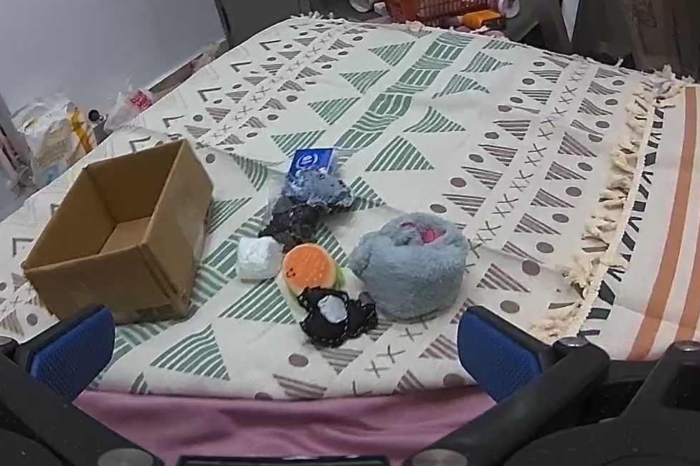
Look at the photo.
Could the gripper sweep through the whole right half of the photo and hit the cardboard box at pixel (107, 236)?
No
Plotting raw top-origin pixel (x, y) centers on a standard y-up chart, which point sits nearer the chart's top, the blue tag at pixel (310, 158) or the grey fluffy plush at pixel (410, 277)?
The grey fluffy plush
